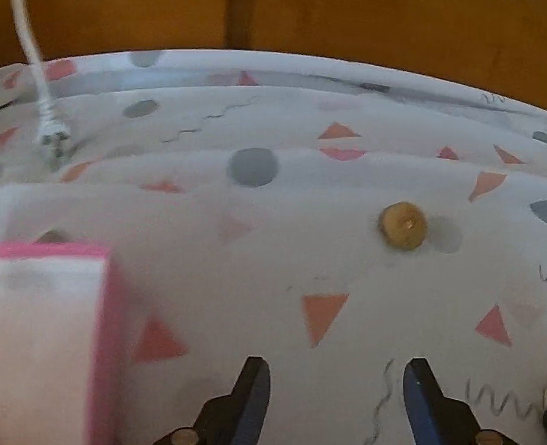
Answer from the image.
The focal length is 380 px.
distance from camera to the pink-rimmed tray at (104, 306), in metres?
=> around 0.142 metres
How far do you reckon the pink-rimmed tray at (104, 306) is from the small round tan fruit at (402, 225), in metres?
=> around 0.162 metres
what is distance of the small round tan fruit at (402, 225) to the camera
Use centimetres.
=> around 20.6 centimetres
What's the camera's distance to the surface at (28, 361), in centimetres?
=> around 14.4 centimetres
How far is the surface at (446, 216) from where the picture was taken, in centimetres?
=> around 23.3 centimetres
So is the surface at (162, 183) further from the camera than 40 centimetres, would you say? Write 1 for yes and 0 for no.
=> 0
